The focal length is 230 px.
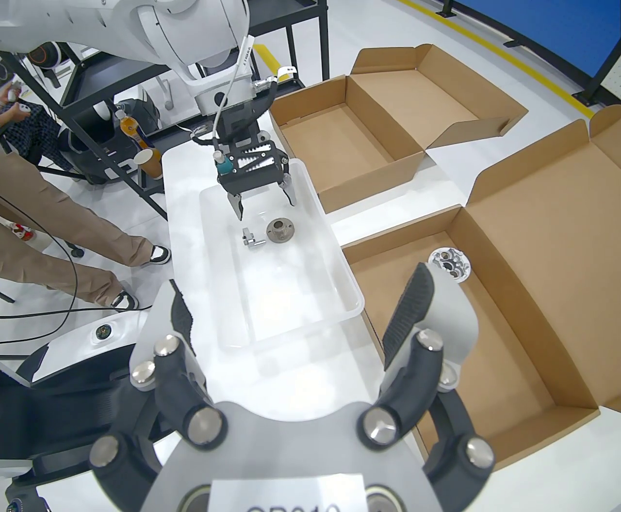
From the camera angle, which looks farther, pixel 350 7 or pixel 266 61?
pixel 350 7

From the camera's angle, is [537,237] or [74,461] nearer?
[537,237]

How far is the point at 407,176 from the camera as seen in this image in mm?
448

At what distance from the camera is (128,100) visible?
1165mm

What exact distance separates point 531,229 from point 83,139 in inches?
44.46

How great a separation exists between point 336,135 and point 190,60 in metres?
0.372

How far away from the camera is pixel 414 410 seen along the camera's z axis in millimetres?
62

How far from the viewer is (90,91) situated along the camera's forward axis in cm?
61.5

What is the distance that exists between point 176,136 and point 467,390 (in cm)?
122.2

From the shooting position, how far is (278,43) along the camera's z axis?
192.7cm

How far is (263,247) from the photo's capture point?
0.452m

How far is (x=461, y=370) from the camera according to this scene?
1.062 ft

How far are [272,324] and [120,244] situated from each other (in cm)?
109.0

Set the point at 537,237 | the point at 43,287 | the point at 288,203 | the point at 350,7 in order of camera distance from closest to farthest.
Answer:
the point at 537,237
the point at 288,203
the point at 43,287
the point at 350,7

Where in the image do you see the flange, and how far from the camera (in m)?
(277, 230), 0.460 m

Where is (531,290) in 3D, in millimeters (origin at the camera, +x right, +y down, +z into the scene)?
(305, 48, 293)

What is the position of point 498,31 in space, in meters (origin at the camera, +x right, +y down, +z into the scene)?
(1.537, -1.756, 1.578)

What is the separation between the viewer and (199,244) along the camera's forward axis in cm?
47.2
